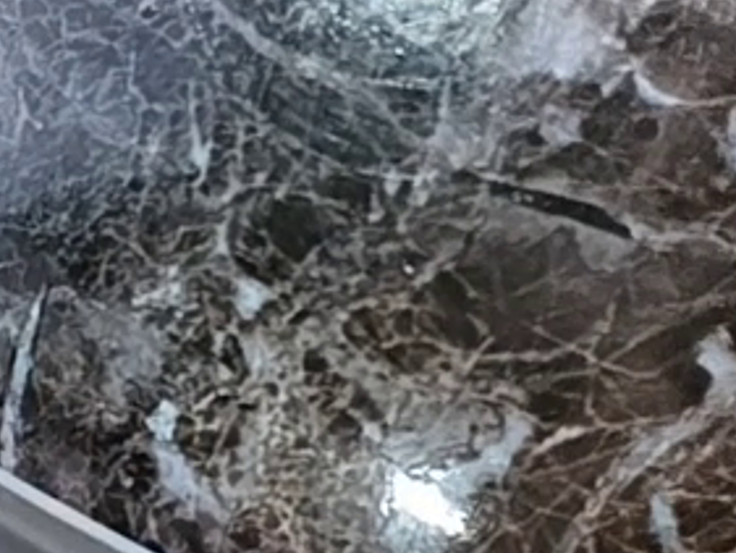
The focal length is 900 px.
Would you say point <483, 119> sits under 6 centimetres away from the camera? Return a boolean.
false
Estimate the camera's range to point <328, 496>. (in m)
0.115 metres
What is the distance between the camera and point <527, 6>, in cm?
9.8 centimetres
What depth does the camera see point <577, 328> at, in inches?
3.9 inches
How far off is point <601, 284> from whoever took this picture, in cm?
9.7 centimetres
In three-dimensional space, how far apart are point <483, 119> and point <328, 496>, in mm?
52 millimetres
